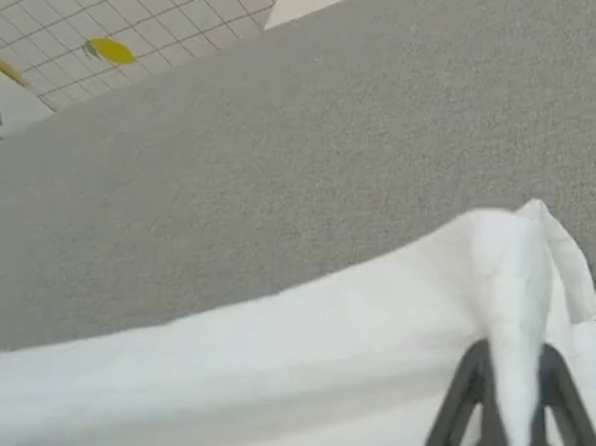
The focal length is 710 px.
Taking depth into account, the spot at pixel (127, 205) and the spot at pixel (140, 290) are 3.1 inches apart.
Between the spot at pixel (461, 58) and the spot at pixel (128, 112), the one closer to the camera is the spot at pixel (461, 58).
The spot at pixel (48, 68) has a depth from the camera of 55.0 inches.
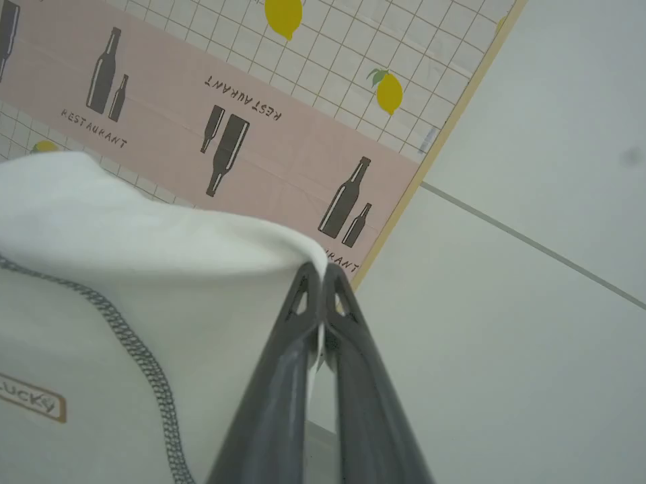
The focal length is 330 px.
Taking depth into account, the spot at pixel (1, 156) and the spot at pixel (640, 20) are 56.5 inches apart.
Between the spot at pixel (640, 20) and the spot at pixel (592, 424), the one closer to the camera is the spot at pixel (640, 20).
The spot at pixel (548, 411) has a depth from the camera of 37.9 inches.
